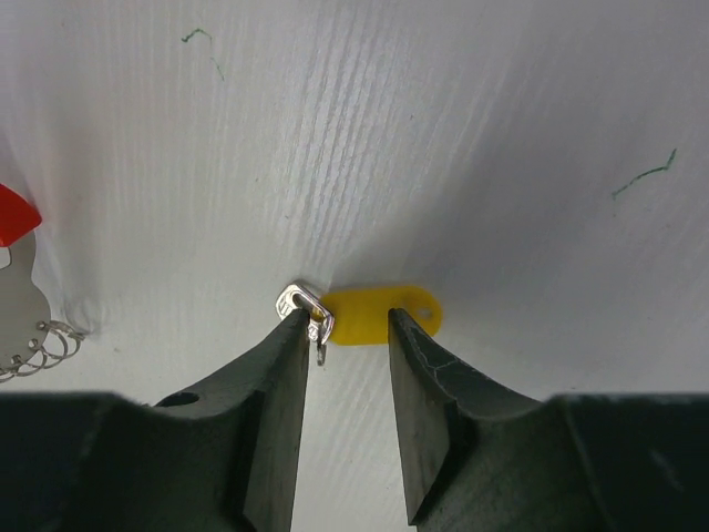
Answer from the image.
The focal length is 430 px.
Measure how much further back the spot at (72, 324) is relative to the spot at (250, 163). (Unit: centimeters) 7.3
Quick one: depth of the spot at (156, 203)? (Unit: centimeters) 16.7
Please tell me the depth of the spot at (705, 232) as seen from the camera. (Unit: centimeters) 11.2
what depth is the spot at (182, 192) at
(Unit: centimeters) 16.0
